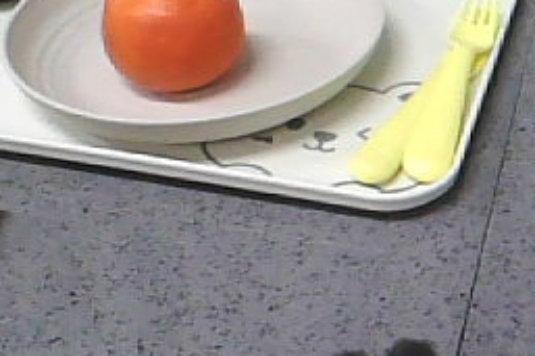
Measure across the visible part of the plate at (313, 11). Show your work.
Actual span ≈ 19.3 cm
Edge pixels: (4, 50), (383, 29)
Span in the image = √((383 - 4)² + (50 - 29)²) = 380 px
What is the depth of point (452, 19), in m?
0.587
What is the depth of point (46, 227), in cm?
44.9
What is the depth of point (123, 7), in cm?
49.6
